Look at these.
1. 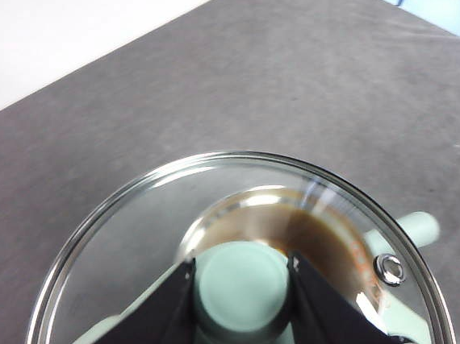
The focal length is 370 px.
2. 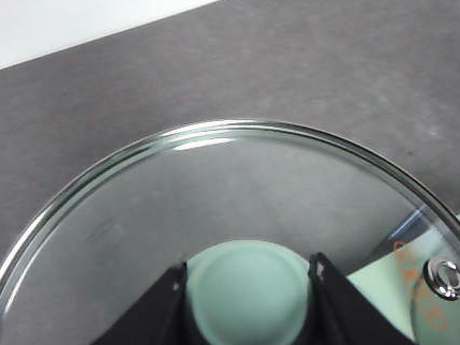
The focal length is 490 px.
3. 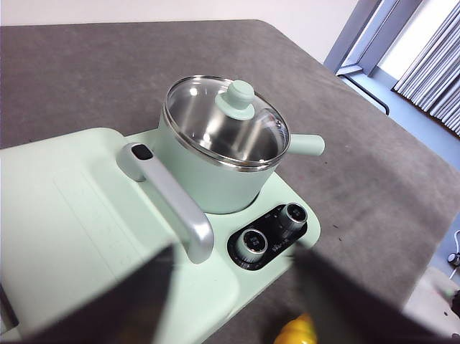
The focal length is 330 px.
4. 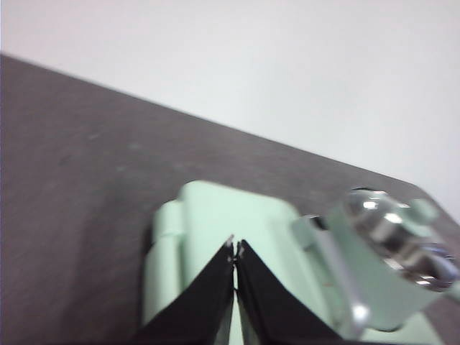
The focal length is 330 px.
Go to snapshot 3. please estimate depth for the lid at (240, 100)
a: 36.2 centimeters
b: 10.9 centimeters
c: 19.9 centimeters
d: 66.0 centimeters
a
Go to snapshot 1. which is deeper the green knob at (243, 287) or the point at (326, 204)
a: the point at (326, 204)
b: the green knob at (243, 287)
a
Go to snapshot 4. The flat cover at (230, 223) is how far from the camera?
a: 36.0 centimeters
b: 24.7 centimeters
a
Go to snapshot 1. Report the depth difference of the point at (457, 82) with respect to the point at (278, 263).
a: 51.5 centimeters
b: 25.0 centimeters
a
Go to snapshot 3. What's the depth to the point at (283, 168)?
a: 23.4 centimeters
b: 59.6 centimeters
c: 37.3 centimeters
b
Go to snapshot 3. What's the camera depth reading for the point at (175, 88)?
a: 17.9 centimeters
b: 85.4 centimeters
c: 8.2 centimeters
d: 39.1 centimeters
d
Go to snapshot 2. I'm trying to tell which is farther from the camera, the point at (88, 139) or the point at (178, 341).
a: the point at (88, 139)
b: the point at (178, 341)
a
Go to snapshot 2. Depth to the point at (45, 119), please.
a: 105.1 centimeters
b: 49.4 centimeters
b
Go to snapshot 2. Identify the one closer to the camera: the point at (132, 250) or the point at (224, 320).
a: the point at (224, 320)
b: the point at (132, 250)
a
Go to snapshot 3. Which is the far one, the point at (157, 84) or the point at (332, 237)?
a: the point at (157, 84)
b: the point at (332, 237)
a
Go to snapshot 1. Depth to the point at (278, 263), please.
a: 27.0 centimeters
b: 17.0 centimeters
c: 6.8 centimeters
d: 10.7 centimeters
d
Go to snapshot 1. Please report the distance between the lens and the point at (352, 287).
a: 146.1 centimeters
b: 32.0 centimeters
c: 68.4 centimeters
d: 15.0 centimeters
d
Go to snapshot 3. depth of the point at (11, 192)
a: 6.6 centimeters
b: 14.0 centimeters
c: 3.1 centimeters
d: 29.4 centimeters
d
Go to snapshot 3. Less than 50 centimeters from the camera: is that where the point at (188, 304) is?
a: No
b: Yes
b
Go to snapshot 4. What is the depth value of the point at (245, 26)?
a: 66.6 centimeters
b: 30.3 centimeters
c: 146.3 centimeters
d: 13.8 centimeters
a
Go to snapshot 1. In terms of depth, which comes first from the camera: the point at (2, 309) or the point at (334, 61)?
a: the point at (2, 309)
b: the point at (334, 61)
a
